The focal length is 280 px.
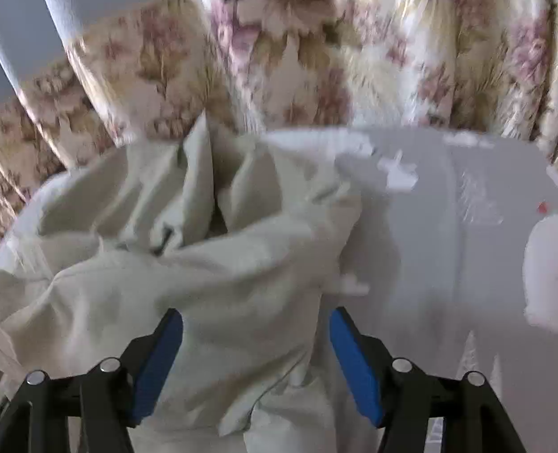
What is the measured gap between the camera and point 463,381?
65 millimetres

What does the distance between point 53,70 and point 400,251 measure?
2.177 ft

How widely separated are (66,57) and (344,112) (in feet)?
1.849

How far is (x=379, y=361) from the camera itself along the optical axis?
0.253ft

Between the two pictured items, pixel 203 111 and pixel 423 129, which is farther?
pixel 203 111

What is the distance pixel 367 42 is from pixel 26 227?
2.297 ft

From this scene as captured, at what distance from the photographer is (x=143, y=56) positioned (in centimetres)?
34.3

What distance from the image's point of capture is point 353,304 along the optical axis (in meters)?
0.184

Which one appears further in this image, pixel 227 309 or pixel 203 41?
pixel 203 41

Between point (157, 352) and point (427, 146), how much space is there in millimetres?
332

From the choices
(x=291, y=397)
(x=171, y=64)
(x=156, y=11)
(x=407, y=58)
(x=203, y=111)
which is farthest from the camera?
(x=203, y=111)

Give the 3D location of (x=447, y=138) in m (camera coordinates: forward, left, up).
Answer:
(0.290, -0.216, 0.113)

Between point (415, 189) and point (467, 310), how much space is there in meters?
0.129

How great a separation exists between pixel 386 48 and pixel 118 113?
1.396 ft

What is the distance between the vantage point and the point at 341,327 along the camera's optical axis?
0.333 feet

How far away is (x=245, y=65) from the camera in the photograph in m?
0.342

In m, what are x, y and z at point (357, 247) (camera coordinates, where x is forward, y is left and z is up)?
(0.215, -0.064, -0.017)

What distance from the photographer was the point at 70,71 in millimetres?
379

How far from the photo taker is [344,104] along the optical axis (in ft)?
1.410

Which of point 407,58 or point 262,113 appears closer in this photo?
point 407,58

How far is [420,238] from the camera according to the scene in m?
0.207

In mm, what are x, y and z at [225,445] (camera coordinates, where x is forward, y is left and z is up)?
(126, 29, -134)

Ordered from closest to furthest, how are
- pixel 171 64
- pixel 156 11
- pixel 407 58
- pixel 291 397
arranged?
1. pixel 291 397
2. pixel 407 58
3. pixel 156 11
4. pixel 171 64
